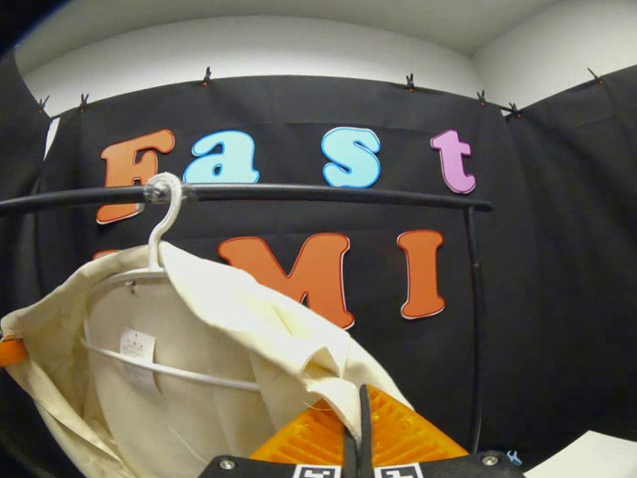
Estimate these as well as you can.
The 3D distance between the point at <507, 155> and the point at <477, 115> comes to 9.5 in.
The 3D distance between the point at <559, 332> and the point at <174, 194> comes to 50.8 in.
The 3D distance between the point at <581, 388> and the point at <287, 272> comes to 48.6 in.
Taking the point at <174, 194> as the reference, the point at <287, 272> is farther away by 24.1 in.
In this image, the depth of the point at <559, 332> is roughly 31.4 in.
Taking the point at <581, 388> as the reference, the point at <477, 115> is farther away by 16.2 in.
The camera sees the point at <581, 361> at a depth of 26.2 in.
The distance between the camera and the point at <507, 155> comes out to 39.7 in.
